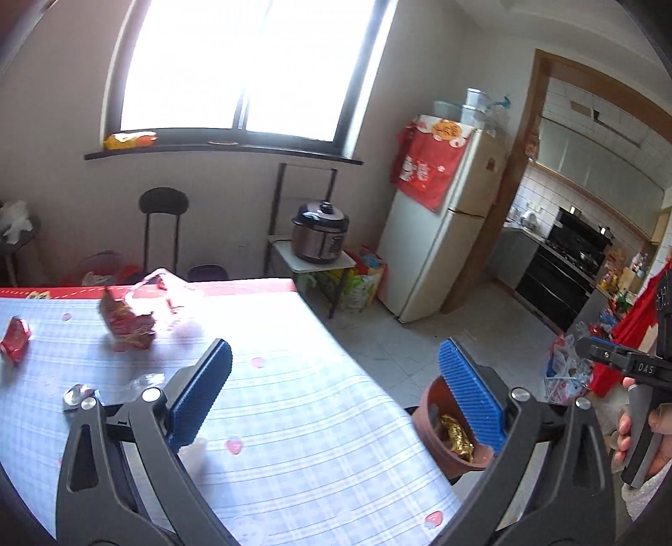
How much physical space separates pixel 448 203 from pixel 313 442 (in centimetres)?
136.7

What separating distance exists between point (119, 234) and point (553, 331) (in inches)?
154.88

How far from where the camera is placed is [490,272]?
291.0cm

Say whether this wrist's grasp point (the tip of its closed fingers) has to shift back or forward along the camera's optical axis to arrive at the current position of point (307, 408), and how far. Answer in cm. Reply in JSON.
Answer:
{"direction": "forward", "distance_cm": 22.3}

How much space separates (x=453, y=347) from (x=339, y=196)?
1.585 m

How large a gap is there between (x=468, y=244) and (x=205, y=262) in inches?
66.46

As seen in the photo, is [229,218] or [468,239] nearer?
[229,218]

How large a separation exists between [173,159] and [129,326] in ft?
3.279

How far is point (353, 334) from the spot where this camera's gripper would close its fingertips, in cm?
147.7

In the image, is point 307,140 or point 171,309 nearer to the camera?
point 171,309

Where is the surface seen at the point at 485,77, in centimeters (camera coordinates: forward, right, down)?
(133.2, 115.2, -148.8)

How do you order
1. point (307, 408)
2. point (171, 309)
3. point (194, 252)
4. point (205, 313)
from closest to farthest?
1. point (307, 408)
2. point (171, 309)
3. point (205, 313)
4. point (194, 252)

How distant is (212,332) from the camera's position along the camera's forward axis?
16.89 inches

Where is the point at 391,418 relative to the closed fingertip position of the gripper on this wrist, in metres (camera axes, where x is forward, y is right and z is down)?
(0.201, 0.081, 0.185)

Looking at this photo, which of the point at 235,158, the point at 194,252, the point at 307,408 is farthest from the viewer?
the point at 194,252

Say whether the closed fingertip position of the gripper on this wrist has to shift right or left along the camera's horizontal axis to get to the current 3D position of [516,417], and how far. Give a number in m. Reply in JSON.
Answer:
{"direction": "right", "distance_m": 0.054}

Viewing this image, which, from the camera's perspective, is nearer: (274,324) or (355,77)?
(274,324)

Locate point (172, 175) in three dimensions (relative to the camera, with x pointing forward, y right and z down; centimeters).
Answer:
(97.8, -77.0, -44.0)

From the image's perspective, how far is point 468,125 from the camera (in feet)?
3.782

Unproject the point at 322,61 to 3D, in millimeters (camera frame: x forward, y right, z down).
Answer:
(1160, -84, -1223)

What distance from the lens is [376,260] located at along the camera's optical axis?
1.791m

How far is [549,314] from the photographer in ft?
7.382

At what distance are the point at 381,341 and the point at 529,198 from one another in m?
2.987

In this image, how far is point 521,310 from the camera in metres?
2.406

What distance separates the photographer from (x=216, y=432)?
27.8 centimetres

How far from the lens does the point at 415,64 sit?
1.257 metres

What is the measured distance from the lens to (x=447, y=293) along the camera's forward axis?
1878 millimetres
